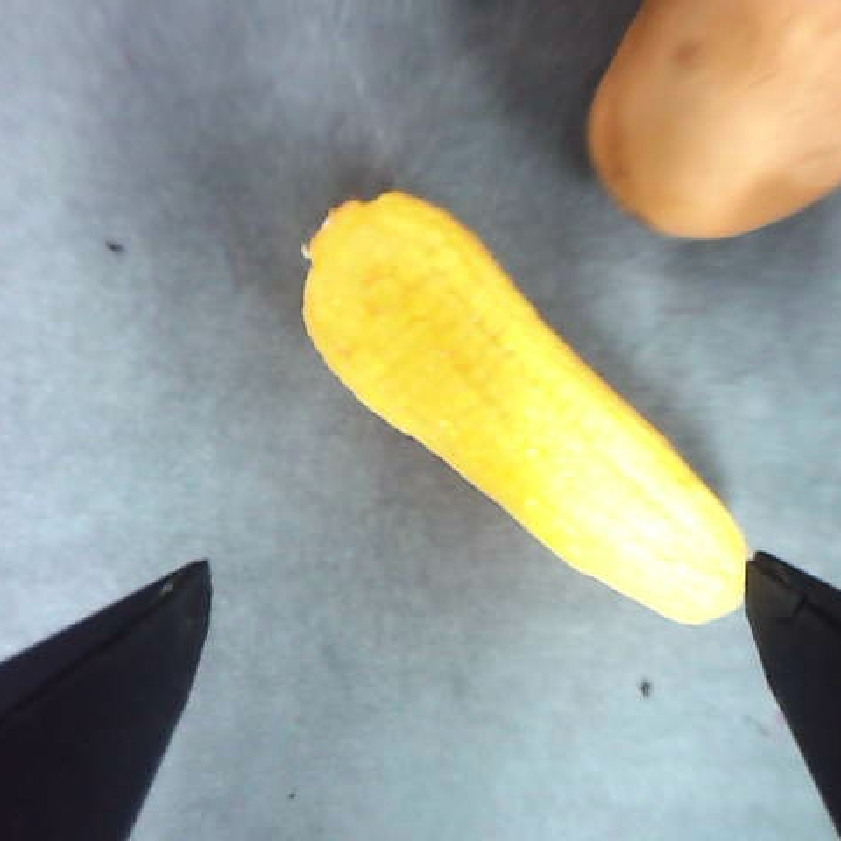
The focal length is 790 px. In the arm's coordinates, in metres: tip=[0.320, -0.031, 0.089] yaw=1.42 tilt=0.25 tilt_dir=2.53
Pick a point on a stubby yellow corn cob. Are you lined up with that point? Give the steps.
Stubby yellow corn cob: at (512, 402)
Going straight down, the gripper lands at: (447, 484)
Gap right in the picture ~ 0.012 m
Gap up in the picture ~ 0.026 m
Picture right, in the arm's axes = (cos(yaw), sin(yaw)) = (cos(1.42), sin(1.42)) = (0.150, 0.989)
Picture up, in the arm's axes = (-sin(yaw), cos(yaw)) = (-0.989, 0.150)
Move = gap right * picture right + gap up * picture up = 0.012 * (0.150, 0.989) + 0.026 * (-0.989, 0.150) = (-0.024, 0.016) m
Goal = tip + move = (0.320, -0.031) + (-0.024, 0.016) = (0.296, -0.015) m
Length of the move = sqrt((-0.024)**2 + 0.016**2) = 0.029 m
Lined up (within 0.02 m)? 0.029 >= 0.02, so no
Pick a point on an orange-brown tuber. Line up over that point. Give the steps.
Orange-brown tuber: at (757, 104)
Going straight down, the gripper lands at: (447, 484)
Gap right in the picture ~ 0.057 m
Gap up in the picture ~ 0.084 m
Picture right, in the arm's axes = (cos(yaw), sin(yaw)) = (cos(1.42), sin(1.42)) = (0.150, 0.989)
Picture up, in the arm's axes = (-sin(yaw), cos(yaw)) = (-0.989, 0.150)
Move = gap right * picture right + gap up * picture up = 0.057 * (0.150, 0.989) + 0.084 * (-0.989, 0.150) = (-0.075, 0.069) m
Goal = tip + move = (0.320, -0.031) + (-0.075, 0.069) = (0.245, 0.038) m
Length of the move = sqrt((-0.075)**2 + 0.069**2) = 0.102 m
Lined up before the move (within 0.02 m)? 0.102 >= 0.02, so no
